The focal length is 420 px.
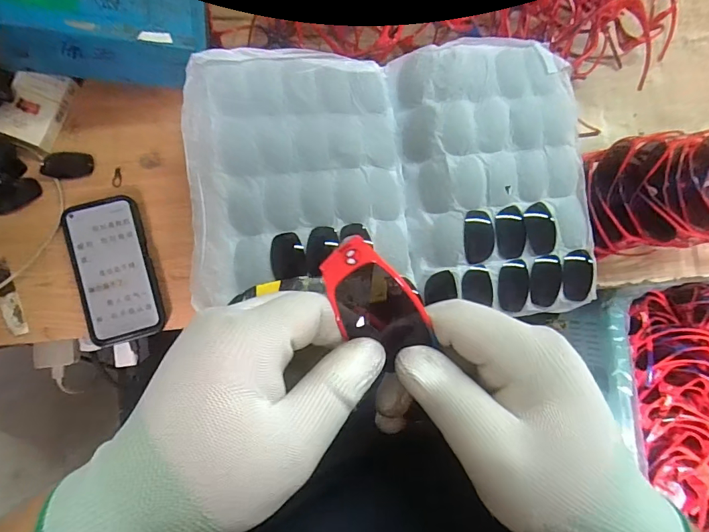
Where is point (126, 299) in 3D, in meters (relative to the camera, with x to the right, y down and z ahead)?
(-0.260, 0.038, 0.483)

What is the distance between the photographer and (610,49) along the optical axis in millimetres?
583

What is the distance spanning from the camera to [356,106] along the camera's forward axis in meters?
0.43

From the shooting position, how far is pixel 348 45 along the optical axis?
1.743ft

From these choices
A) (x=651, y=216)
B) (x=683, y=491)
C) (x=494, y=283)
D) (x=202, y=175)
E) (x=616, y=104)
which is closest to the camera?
(x=202, y=175)

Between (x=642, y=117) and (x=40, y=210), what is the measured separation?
0.80m

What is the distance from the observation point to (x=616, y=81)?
0.59m

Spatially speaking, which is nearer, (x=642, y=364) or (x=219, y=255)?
(x=219, y=255)

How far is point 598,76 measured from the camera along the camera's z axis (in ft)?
1.95

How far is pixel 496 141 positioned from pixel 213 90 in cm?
29.0

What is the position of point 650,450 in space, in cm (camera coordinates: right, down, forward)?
(44.5, 27.8, 63.4)

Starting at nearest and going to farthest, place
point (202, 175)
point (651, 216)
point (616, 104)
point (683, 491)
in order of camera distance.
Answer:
point (202, 175), point (651, 216), point (616, 104), point (683, 491)

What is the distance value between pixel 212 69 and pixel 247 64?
3.3 cm

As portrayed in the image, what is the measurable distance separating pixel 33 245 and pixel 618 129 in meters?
0.77

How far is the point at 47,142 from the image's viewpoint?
49.0 centimetres

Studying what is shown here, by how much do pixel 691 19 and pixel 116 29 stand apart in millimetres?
767

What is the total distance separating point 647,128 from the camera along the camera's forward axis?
1.941ft

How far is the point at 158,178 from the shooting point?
0.52 meters

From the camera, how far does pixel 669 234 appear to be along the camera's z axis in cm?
49.3

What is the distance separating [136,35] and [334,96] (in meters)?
0.21

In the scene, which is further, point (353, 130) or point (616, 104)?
point (616, 104)

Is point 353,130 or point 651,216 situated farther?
point 651,216

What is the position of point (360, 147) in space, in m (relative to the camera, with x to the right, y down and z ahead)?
(0.007, -0.122, 0.434)
